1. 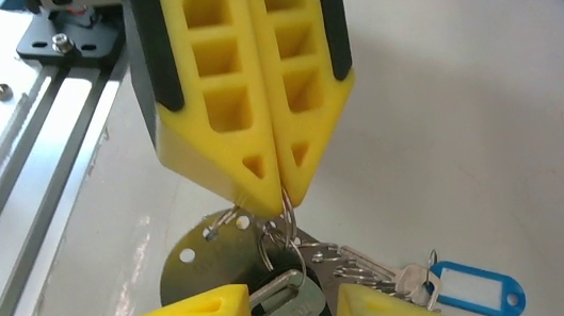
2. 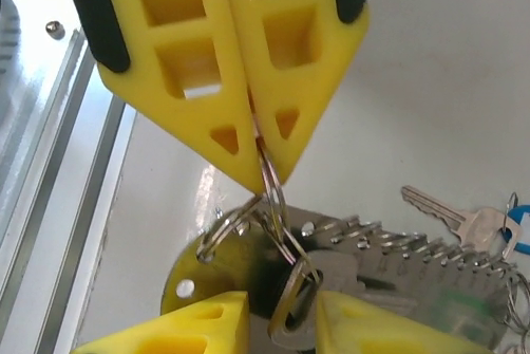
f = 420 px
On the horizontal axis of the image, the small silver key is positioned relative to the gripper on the right.
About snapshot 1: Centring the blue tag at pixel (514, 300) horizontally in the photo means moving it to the left.
